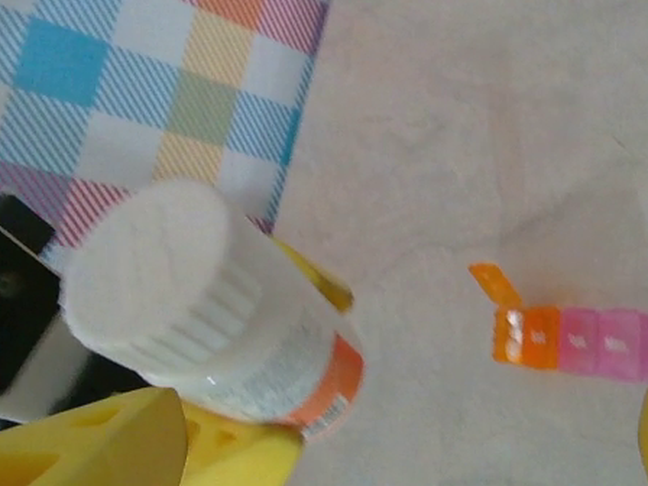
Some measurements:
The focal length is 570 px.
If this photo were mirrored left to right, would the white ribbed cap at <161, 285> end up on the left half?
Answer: no
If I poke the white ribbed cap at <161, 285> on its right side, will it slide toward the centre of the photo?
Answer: no
